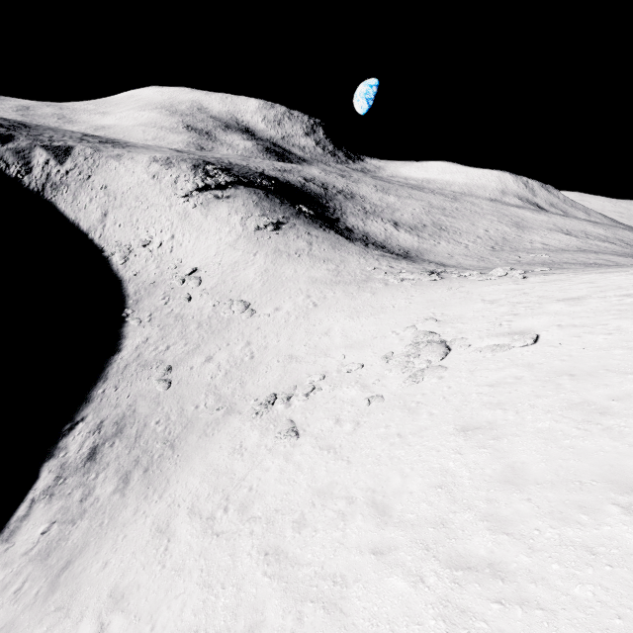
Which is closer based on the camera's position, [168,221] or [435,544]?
[435,544]

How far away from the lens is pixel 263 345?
2538 centimetres

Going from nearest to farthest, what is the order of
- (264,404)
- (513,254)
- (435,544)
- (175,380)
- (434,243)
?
(435,544) < (264,404) < (175,380) < (513,254) < (434,243)

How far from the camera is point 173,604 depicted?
8328mm

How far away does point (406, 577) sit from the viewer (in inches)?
254

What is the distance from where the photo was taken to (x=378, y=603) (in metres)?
6.22

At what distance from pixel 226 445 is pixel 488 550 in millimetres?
12002

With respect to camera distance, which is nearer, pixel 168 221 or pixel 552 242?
pixel 168 221

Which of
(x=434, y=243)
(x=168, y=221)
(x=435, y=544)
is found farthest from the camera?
(x=434, y=243)

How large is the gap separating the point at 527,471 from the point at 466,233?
65.2 meters

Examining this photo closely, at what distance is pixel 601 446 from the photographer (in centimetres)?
698

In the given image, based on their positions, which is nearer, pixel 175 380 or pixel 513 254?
pixel 175 380

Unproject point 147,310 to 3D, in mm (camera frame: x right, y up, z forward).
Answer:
(-17833, 680, 33469)

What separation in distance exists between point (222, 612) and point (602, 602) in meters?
7.69

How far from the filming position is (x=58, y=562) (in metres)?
10.9

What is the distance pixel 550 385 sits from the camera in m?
9.52

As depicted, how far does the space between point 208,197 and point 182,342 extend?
94.7ft

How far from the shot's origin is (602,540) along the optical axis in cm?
540

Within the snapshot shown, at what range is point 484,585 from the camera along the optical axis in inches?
223

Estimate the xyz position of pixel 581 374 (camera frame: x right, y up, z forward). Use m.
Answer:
(7.83, -1.71, 9.37)

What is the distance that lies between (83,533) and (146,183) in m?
48.3

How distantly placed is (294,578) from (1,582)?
1074 centimetres

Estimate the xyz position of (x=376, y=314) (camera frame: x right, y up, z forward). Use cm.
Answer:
(452, 19, 2392)
